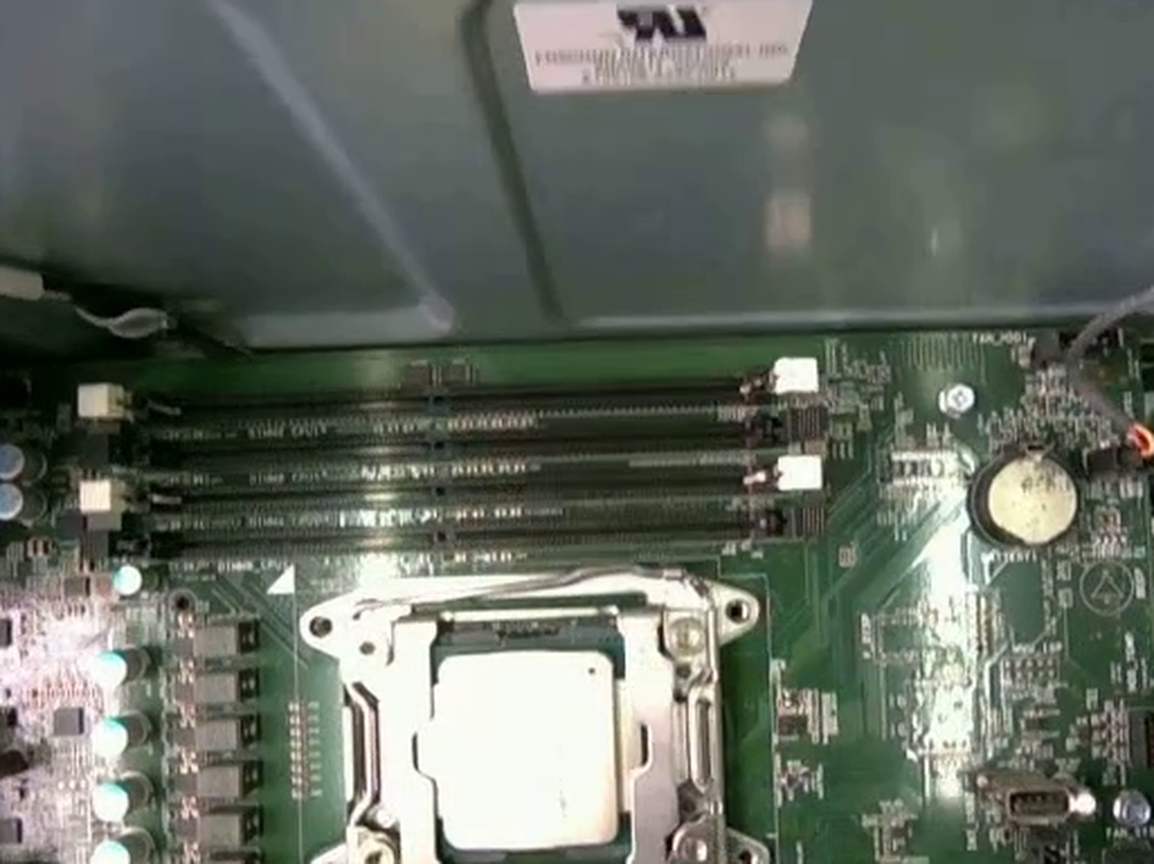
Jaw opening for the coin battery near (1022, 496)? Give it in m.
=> 0.024m
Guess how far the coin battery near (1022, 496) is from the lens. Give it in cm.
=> 19.7cm
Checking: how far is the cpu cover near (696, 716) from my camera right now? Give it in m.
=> 0.194m
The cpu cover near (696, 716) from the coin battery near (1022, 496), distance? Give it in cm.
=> 8.7cm
